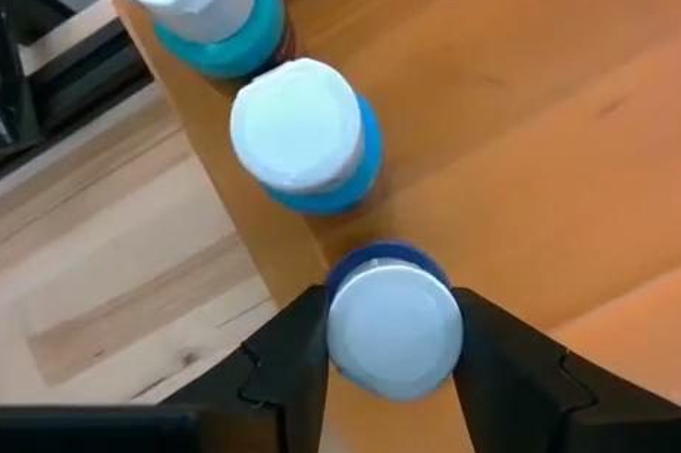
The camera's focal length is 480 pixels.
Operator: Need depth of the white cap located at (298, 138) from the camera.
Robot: 3.6 in
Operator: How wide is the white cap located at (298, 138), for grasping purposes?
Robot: 1.0 in
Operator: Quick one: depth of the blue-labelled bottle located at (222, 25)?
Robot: 4.2 in
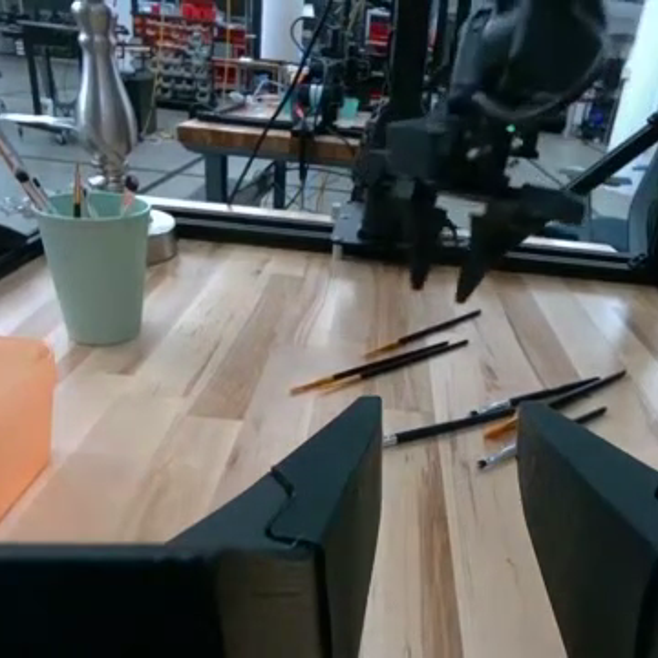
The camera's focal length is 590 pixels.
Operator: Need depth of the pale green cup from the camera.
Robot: 17.1 in
